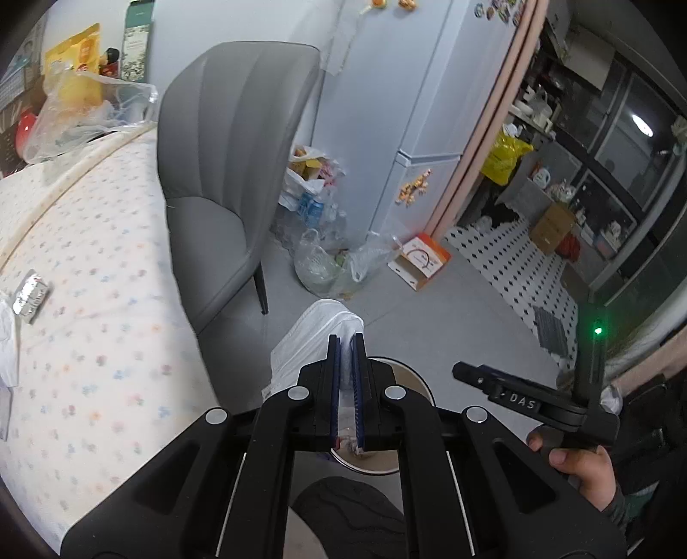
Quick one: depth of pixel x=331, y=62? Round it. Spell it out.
Twenty-nine inches

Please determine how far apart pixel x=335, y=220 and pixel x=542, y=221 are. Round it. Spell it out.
Seventy-seven inches

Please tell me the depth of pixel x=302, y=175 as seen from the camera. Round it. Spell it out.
Forty-two inches

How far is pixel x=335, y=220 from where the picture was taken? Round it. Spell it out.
Forty-three inches

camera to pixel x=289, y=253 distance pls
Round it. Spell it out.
Forty-seven inches

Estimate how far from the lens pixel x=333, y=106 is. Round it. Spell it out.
Thirty-seven inches

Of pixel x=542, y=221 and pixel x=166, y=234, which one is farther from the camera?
Pixel x=542, y=221

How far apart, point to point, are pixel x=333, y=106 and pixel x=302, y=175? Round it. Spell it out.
Thirteen inches

